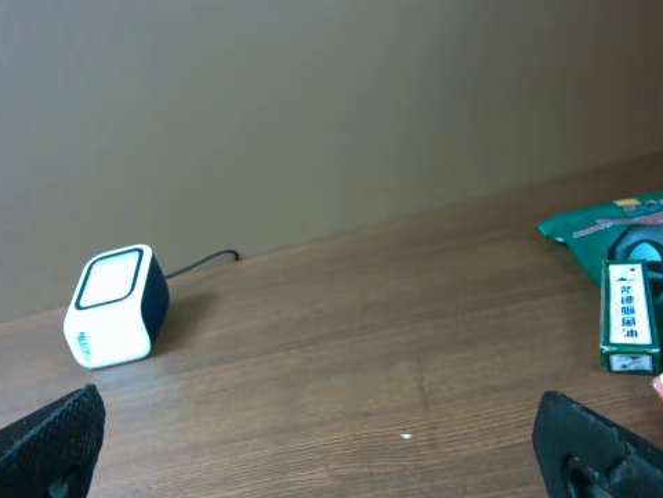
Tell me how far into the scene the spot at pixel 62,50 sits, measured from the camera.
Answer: About 50.8cm.
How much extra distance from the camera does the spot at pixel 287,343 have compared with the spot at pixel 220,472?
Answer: About 11.5cm.
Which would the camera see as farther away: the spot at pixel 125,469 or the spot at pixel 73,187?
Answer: The spot at pixel 73,187.
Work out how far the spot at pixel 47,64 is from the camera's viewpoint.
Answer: About 51.3cm.
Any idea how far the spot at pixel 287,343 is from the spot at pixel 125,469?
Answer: About 16.9cm.
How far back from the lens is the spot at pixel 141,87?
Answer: About 53.2cm.
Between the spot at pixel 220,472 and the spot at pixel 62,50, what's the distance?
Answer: About 49.4cm.
